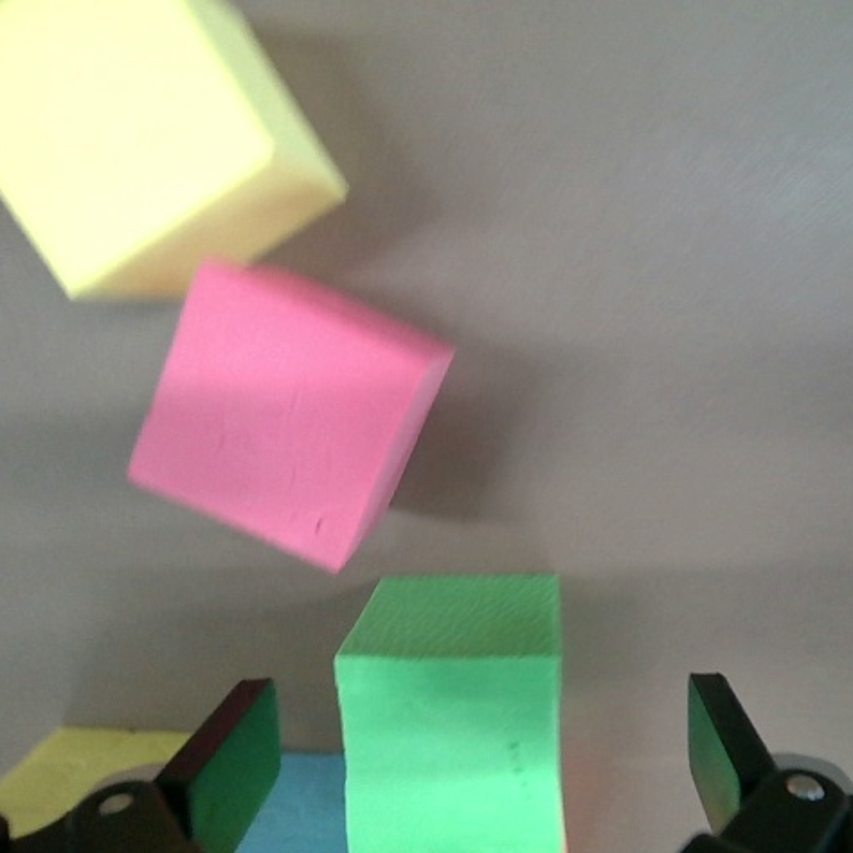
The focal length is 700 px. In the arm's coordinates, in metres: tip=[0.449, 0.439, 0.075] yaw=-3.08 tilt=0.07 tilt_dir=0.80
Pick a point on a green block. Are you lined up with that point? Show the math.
Green block: pixel (454, 709)
Where the gripper would land: (490, 655)
Gap right in the picture ≈ -0.010 m
Gap up in the picture ≈ -0.013 m
Picture right, in the arm's axes = (cos(yaw), sin(yaw)) = (cos(-3.08), sin(-3.08)) = (-0.998, -0.062)
Picture up, in the arm's axes = (-sin(yaw), cos(yaw)) = (0.062, -0.998)
Move = gap right * picture right + gap up * picture up = -0.010 * (-0.998, -0.062) + (-0.013) * (0.062, -0.998) = (0.009, 0.014) m
New position = tip + move = (0.449, 0.439) + (0.009, 0.014) = (0.458, 0.453) m
Distance to move = sqrt(0.009^2 + 0.014^2) = 0.017 m
Lined up (within 0.02 m)? 0.017 < 0.02, so yes
